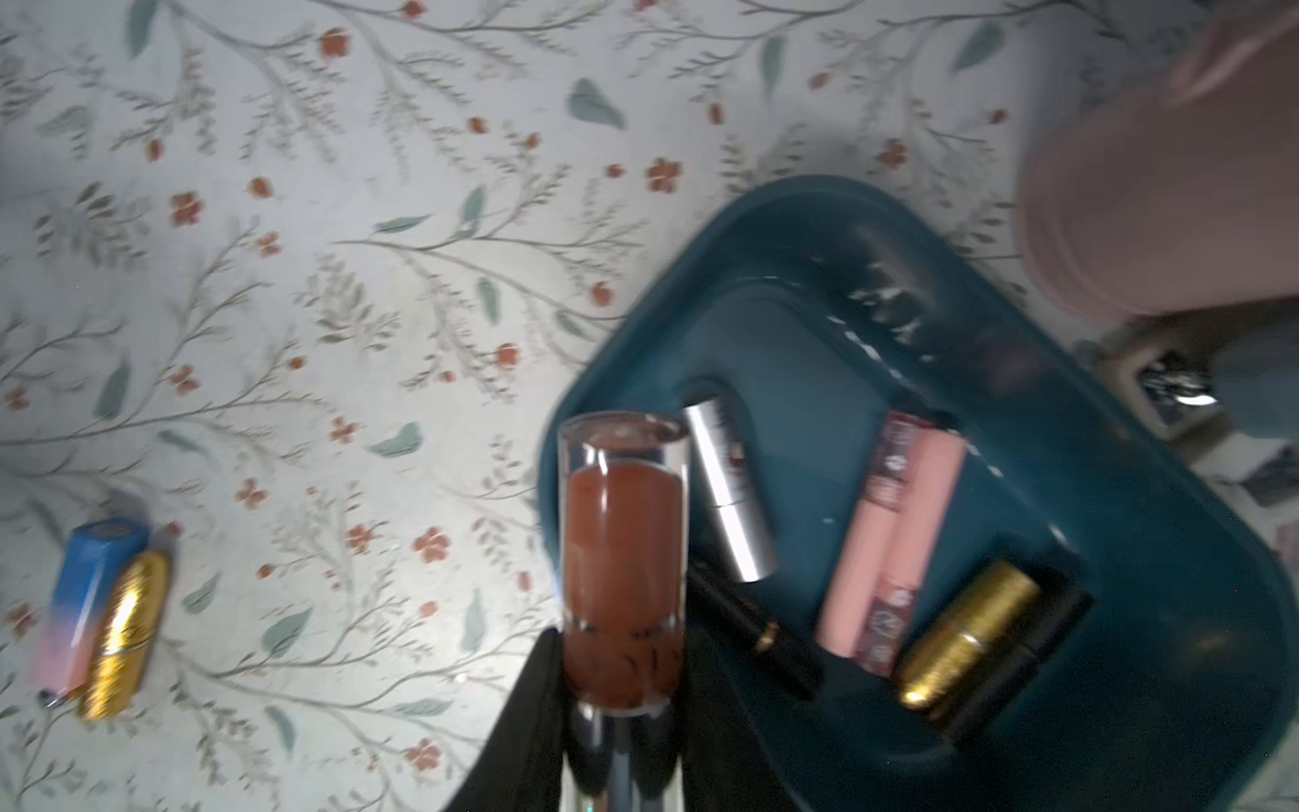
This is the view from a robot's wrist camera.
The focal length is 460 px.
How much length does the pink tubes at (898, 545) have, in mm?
Somewhere around 102 millimeters.
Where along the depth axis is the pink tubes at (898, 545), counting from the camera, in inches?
About 7.8 inches.
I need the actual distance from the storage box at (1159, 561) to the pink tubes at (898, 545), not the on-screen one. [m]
Approximately 0.091 meters.
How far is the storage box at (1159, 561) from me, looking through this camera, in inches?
Maybe 7.0 inches.
